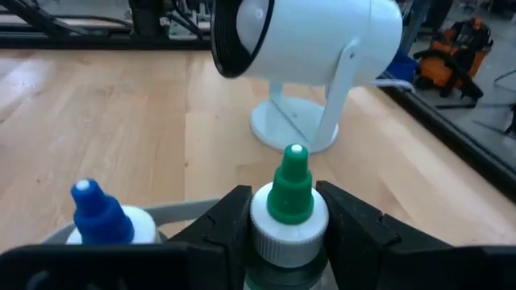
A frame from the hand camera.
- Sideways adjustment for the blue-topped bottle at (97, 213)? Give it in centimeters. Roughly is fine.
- 5 cm left
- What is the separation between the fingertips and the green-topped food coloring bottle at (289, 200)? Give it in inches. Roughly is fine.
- about 1 in
